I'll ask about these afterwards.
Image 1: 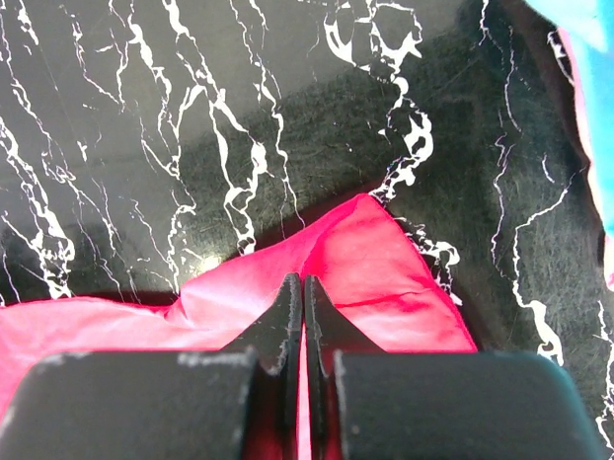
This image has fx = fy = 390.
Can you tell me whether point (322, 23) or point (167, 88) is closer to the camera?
point (322, 23)
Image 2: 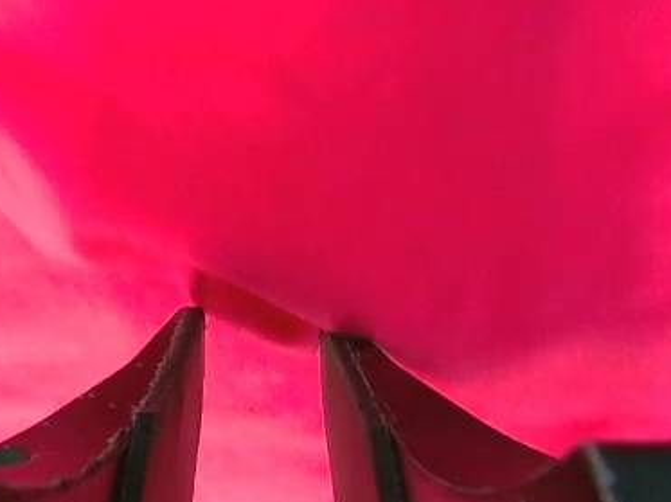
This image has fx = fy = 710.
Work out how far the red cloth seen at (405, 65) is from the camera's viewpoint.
129 millimeters
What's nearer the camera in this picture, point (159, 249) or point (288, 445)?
point (159, 249)
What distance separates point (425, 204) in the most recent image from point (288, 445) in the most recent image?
76 millimeters
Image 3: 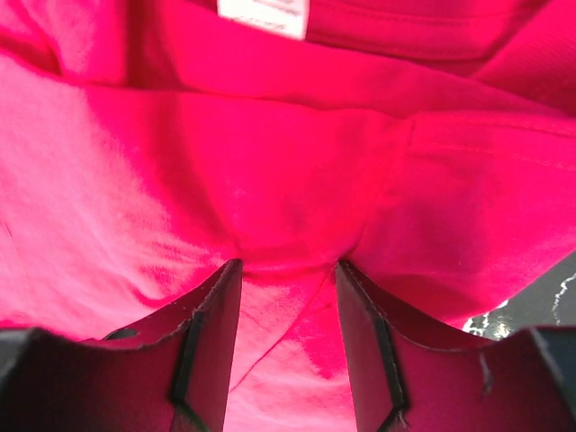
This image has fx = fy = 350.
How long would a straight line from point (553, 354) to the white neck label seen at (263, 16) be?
107 millimeters
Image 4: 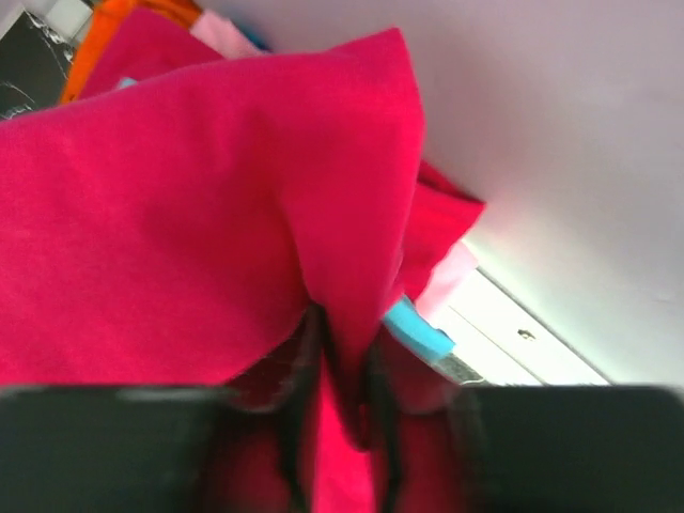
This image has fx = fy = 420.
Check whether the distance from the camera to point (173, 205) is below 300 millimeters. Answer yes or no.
yes
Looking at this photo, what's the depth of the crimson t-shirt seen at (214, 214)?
131 millimeters
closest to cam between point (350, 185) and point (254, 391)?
point (254, 391)
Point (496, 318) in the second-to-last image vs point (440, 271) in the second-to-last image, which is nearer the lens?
point (440, 271) in the second-to-last image
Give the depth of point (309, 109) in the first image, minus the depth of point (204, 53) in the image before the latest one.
132 millimeters
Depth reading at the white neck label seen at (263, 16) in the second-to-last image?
104 millimeters
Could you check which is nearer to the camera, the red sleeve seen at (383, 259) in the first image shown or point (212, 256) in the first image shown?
the red sleeve seen at (383, 259) in the first image shown
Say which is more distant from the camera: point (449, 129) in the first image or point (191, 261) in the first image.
point (191, 261) in the first image
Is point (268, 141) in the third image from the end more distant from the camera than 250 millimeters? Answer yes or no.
no
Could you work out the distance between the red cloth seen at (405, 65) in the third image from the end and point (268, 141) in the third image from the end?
30 millimeters
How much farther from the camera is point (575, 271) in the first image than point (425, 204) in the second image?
78 millimeters
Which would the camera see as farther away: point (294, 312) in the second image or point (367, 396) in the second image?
point (294, 312) in the second image
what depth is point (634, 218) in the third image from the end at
140 millimeters
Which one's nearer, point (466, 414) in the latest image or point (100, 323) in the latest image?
point (466, 414) in the latest image
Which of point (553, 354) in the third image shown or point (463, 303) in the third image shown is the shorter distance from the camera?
point (553, 354) in the third image shown
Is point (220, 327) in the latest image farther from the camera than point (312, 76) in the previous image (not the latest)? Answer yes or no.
yes
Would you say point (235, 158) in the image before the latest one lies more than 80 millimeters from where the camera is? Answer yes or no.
yes
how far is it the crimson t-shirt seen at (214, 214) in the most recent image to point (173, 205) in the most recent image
12 millimeters
